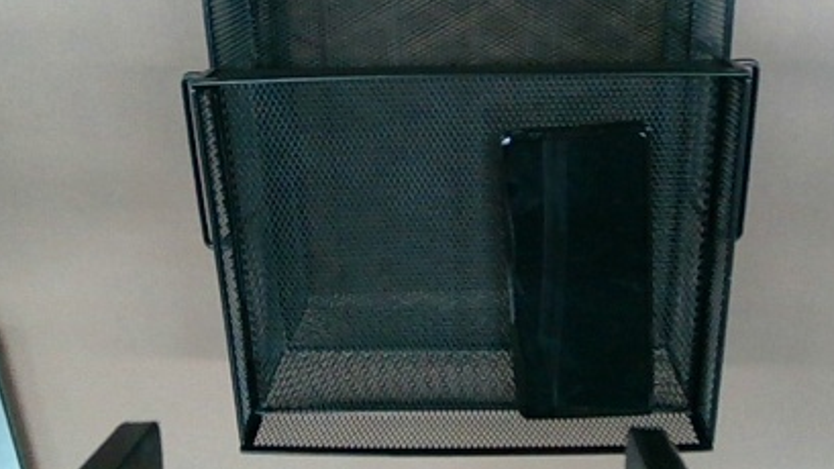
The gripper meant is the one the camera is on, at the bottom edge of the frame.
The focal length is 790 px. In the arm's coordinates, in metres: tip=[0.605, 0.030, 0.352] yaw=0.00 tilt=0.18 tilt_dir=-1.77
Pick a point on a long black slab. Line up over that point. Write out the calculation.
Long black slab: pixel (578, 272)
Where the gripper would land: (442, 150)
Error right in the picture ~ 0.066 m
Error up in the picture ~ -0.060 m
Picture right, in the arm's axes = (cos(yaw), sin(yaw)) = (cos(0.00), sin(0.00)) = (1.000, 0.000)
Picture up, in the arm's axes = (-sin(yaw), cos(yaw)) = (0.000, 1.000)
Move = error right * picture right + error up * picture up = 0.066 * (1.000, 0.000) + (-0.060) * (0.000, 1.000) = (0.066, -0.060) m
Goal = tip + move = (0.605, 0.030) + (0.066, -0.060) = (0.671, -0.030) m
Distance to move = sqrt(0.066**2 + (-0.060)**2) = 0.089 m
Already lined up (within 0.02 m)? 0.089 >= 0.02, so no
